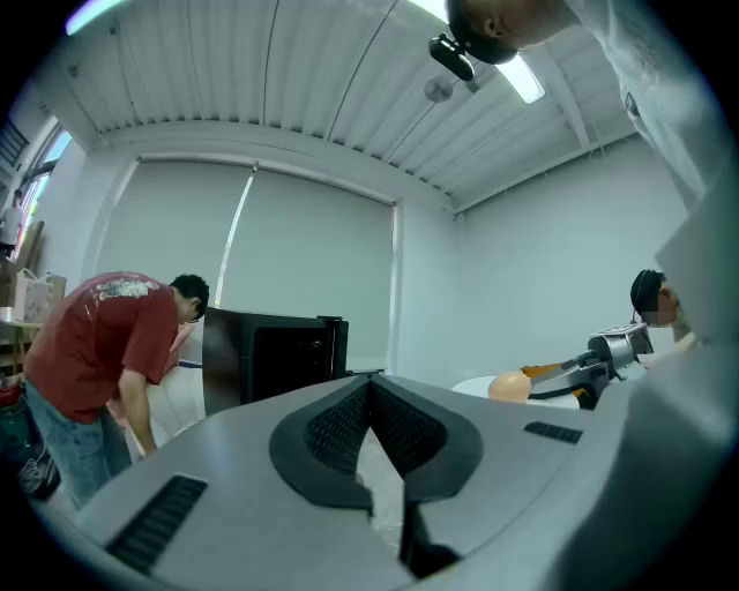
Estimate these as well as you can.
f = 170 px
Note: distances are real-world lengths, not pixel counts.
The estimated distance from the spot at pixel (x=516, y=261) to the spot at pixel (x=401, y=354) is 1.7 m.
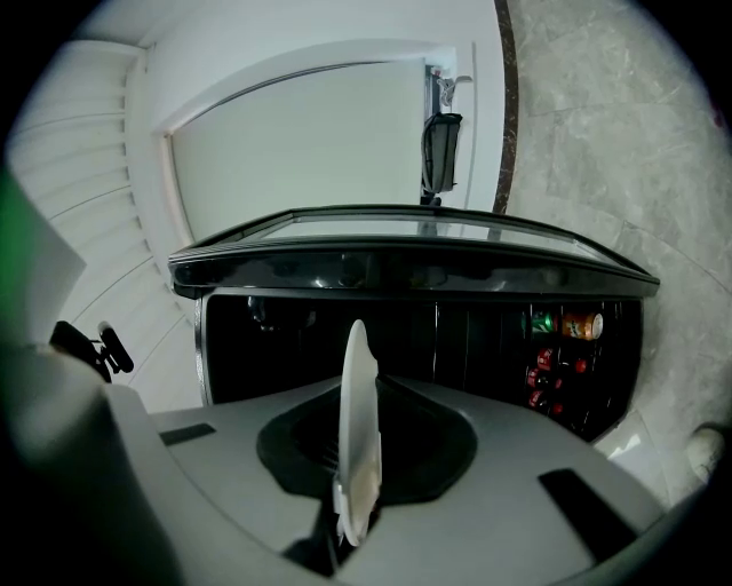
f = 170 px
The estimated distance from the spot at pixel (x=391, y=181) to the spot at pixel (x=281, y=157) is 0.7 m.
